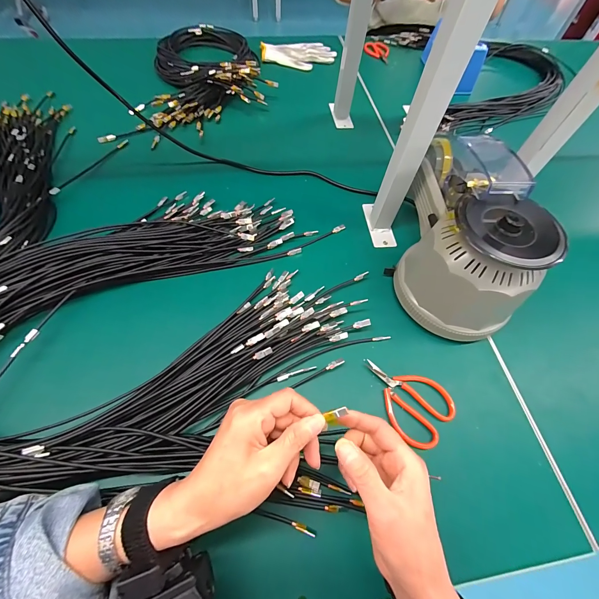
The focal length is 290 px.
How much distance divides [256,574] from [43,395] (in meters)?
0.32

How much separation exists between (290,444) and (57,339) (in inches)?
13.81

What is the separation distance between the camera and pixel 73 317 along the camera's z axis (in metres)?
0.39

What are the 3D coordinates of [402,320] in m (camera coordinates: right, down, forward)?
(0.145, 0.030, 0.409)

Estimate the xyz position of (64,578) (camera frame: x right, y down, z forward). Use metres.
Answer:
(-0.160, 0.190, 0.198)

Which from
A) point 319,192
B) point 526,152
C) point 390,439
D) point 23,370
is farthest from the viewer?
point 319,192

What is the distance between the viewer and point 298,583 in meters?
0.28

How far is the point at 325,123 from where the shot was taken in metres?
0.65

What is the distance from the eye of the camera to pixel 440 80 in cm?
30.0

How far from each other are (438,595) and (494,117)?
909 mm

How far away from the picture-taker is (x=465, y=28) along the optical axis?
0.27 meters

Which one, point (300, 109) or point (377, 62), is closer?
point (300, 109)

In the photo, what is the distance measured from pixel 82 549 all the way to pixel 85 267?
13.05 inches

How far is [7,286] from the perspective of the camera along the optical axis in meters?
0.38

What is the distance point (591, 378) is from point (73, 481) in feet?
2.02

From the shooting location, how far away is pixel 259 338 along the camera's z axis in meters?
0.37

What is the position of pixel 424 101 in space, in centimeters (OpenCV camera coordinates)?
(13.7, -21.8, 31.9)

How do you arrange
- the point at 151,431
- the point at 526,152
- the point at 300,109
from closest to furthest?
the point at 151,431 → the point at 526,152 → the point at 300,109

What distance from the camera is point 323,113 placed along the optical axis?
657 millimetres

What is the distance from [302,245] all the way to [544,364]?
1.255 ft

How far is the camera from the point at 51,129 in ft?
1.97

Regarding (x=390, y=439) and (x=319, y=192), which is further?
(x=319, y=192)

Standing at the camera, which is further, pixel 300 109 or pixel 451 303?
pixel 300 109
